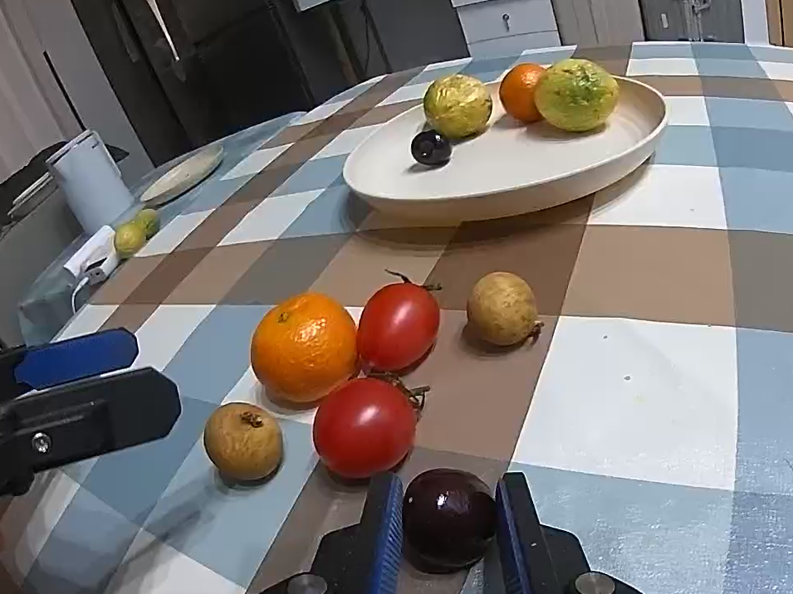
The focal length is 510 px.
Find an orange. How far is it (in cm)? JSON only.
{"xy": [305, 344], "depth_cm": 17.1}
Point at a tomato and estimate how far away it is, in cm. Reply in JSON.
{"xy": [364, 427], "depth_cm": 14.3}
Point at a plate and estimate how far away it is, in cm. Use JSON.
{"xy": [194, 168], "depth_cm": 87.3}
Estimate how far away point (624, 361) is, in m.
0.16
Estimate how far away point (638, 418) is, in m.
0.15
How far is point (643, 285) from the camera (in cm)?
18.5
